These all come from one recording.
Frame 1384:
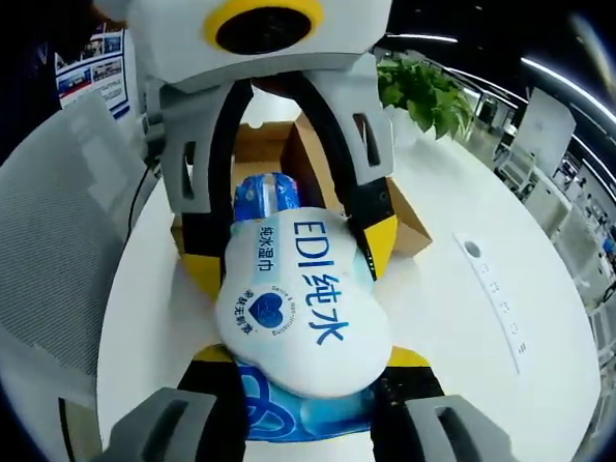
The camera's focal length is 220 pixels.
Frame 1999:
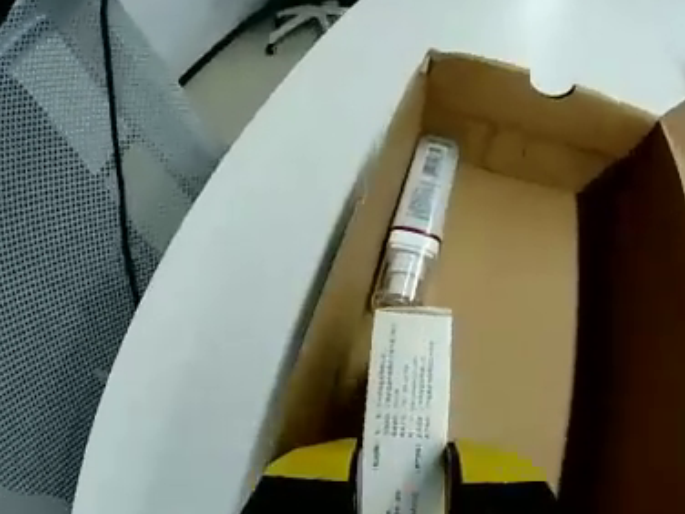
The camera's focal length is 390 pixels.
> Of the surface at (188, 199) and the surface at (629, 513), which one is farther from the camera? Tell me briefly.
The surface at (188, 199) is farther.
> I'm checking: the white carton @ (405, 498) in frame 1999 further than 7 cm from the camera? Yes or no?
Yes.
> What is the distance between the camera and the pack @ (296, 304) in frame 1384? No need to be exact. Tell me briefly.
Roughly 8 cm.
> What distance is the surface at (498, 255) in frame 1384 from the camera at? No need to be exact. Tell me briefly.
Approximately 33 cm.
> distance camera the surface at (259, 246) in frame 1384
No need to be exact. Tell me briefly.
Looks like 11 cm.
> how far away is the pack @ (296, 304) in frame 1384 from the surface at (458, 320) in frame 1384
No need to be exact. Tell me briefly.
That's roughly 27 cm.
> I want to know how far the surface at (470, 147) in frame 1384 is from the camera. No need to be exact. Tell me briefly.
Looks like 350 cm.
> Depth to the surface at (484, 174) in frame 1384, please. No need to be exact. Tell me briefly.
It's about 65 cm away.
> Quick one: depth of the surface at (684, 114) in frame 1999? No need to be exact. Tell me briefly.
Roughly 16 cm from the viewpoint.
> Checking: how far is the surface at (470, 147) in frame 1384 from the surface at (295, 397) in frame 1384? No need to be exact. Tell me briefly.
It's about 525 cm.
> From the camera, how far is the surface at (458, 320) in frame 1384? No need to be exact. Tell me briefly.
Estimated at 23 cm.
